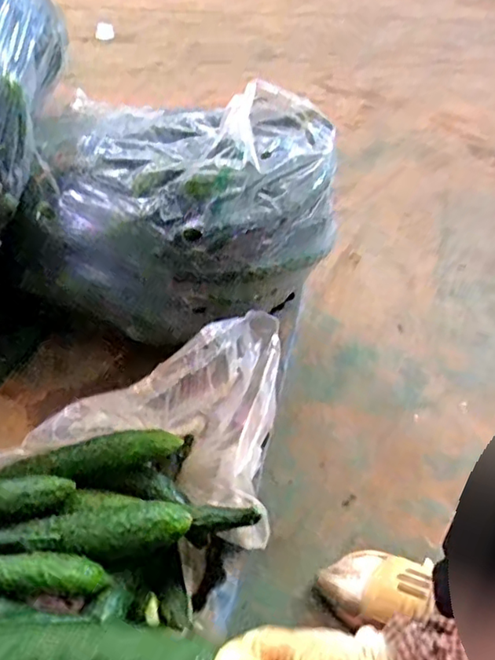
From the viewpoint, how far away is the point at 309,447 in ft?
2.80

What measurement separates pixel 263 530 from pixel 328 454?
28.9cm

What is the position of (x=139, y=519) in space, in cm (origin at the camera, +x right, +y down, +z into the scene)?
(-10.4, 18.2, 53.6)

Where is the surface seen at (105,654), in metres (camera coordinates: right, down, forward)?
(-0.083, 0.190, 0.324)

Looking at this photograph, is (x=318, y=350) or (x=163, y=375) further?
(x=318, y=350)

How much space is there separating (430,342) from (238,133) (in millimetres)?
605

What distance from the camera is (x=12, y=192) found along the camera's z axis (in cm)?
66.7

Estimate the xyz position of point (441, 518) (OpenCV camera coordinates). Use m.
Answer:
(0.275, 0.268, 0.789)

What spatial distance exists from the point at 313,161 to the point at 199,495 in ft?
1.38

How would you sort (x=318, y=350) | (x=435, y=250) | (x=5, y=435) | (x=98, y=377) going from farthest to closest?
(x=435, y=250), (x=318, y=350), (x=98, y=377), (x=5, y=435)

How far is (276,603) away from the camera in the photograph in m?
0.69

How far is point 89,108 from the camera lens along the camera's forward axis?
33.45 inches

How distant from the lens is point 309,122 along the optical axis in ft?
2.38

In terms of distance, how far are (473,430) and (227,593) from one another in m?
0.52

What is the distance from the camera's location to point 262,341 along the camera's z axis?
71.5 centimetres

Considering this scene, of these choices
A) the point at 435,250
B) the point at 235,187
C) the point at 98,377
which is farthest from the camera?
the point at 435,250

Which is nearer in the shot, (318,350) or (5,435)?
(5,435)

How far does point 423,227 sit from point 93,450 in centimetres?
117.7

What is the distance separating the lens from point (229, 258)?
672 mm

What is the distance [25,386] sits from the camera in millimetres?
777

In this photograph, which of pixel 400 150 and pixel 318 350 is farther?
pixel 400 150

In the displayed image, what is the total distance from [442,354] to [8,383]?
0.76 m

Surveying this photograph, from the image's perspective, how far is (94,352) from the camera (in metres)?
0.78
